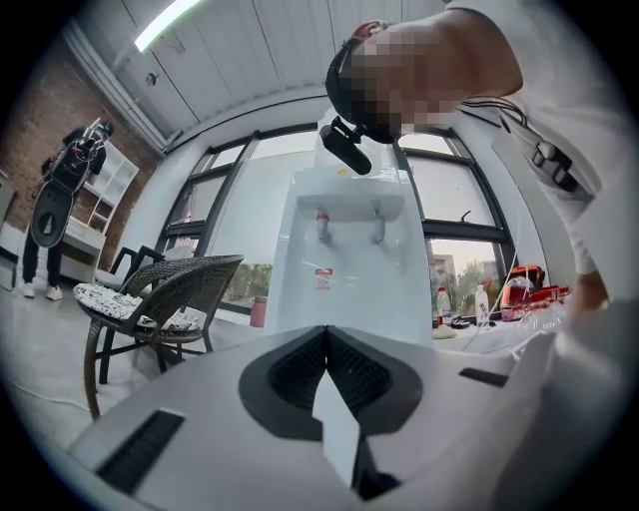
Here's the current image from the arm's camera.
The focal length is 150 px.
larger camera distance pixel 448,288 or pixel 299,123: pixel 299,123
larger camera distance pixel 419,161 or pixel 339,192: pixel 419,161
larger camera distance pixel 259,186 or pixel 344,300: pixel 259,186
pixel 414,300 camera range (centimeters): 24
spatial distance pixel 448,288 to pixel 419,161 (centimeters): 114
